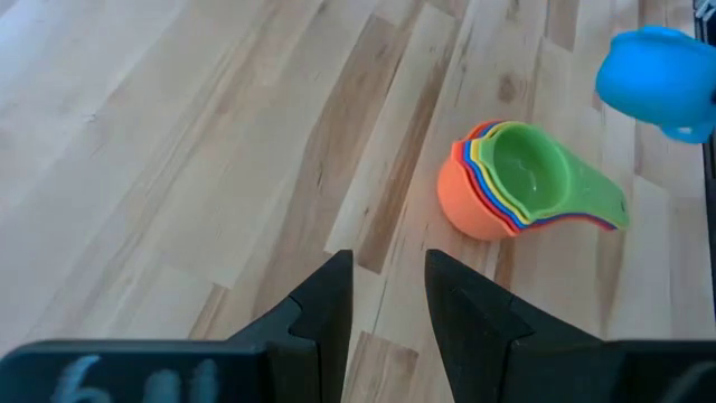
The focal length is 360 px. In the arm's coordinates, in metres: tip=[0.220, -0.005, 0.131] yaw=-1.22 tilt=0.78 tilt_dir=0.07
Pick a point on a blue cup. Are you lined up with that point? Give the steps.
Blue cup: at (657, 72)
Spot straight below the gripper: (318, 314)
Offset right in the picture ≈ 0.132 m
Offset up in the picture ≈ 0.098 m
Picture right, in the arm's axes = (cos(yaw), sin(yaw)) = (cos(-1.22), sin(-1.22)) = (0.344, -0.939)
Picture up, in the arm's axes = (-sin(yaw), cos(yaw)) = (0.939, 0.344)
Move = offset right × picture right + offset up × picture up = 0.132 × (0.344, -0.939) + 0.098 × (0.939, 0.344) = (0.137, -0.090) m
Target = tip + move = (0.220, -0.005) + (0.137, -0.090) = (0.357, -0.095) m
Distance to move = √(0.137² + (-0.090)²) = 0.164 m
Lined up (within 0.02 m)? 0.164 ≥ 0.02, so no
